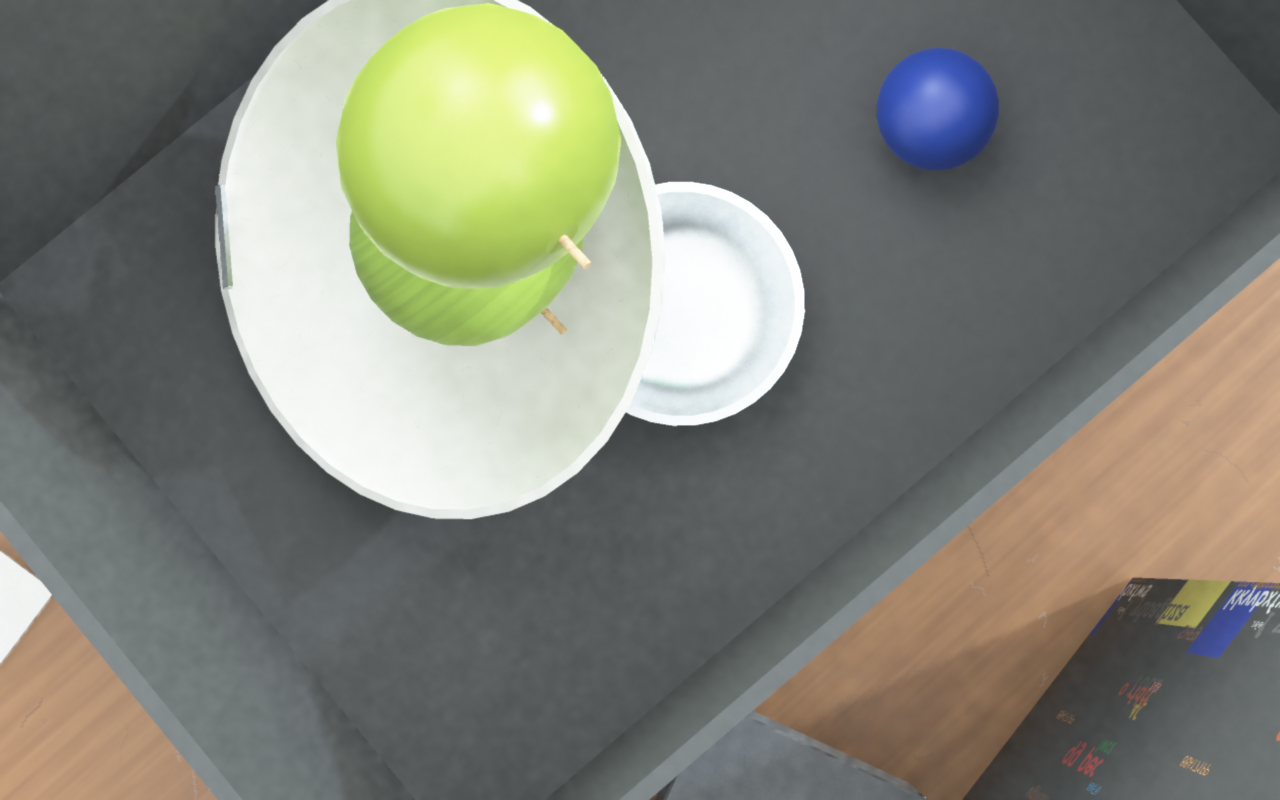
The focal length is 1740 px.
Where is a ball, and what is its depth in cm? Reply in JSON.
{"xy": [937, 109], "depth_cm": 55.4}
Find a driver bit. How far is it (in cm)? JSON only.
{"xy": [224, 237], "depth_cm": 55.5}
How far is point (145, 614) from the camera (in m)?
0.45
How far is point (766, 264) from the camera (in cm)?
57.8
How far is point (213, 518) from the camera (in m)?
0.58
